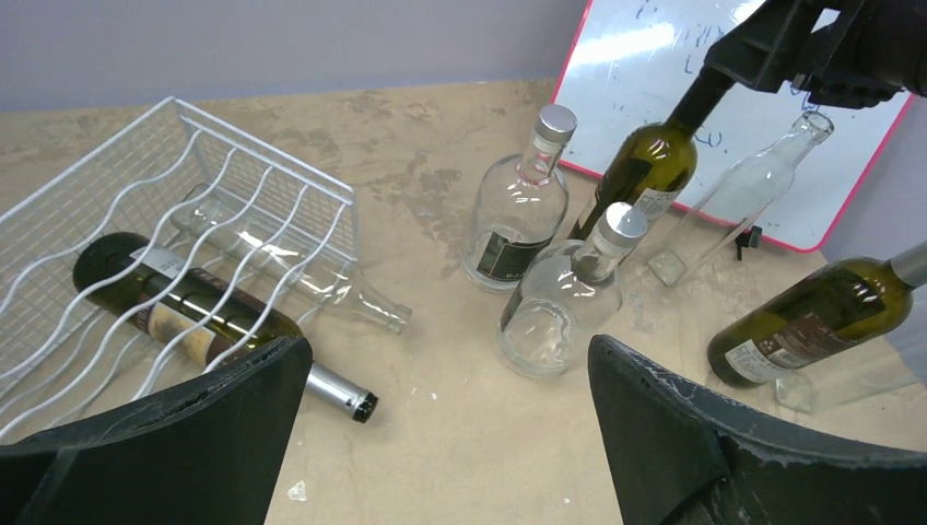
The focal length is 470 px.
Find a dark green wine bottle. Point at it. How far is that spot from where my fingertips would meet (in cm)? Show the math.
Where the fingertips would meet: pixel (445, 346), depth ≈ 14.8 cm
Dark green wine bottle: pixel (648, 174), depth ≈ 44.8 cm
Forward = object depth − fingertip depth = 44.8 − 14.8 = 30.0 cm
Right of the fingertips ≈ 17.8 cm
Down from the fingertips ≈ -11.4 cm
Total distance = √(forward² + right² + down²) = √(30.0² + 17.8² + (-11.4)²) = 36.7 cm
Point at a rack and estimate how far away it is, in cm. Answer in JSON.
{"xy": [82, 365], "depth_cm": 43.8}
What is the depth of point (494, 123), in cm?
71.5
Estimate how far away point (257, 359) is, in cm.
11.8
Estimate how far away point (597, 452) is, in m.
0.49
